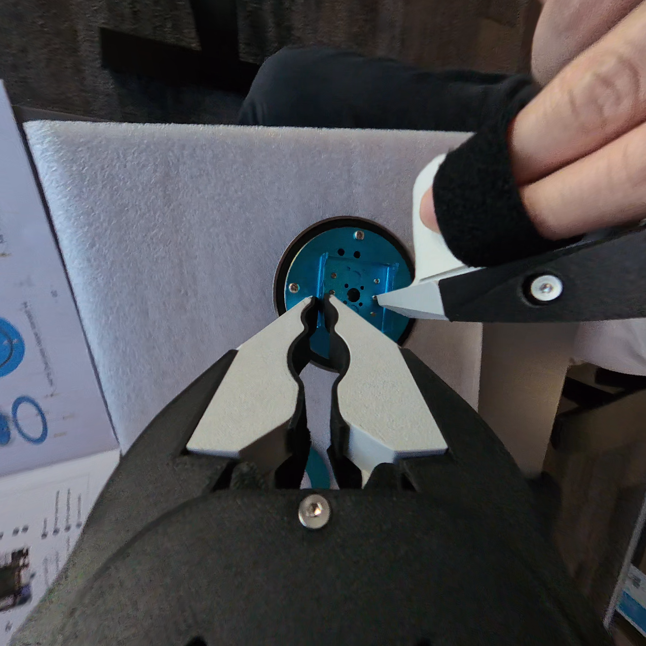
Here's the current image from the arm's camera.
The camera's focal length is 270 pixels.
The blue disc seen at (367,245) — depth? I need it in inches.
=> 6.2 inches.
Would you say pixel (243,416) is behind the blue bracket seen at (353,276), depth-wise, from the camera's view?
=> No.
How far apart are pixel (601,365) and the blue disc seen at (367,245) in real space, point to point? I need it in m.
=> 0.357 meters.
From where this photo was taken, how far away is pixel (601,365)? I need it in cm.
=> 32.0 centimeters.
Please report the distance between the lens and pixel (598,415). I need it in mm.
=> 430 millimeters.
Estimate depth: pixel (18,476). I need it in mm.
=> 167 millimeters.
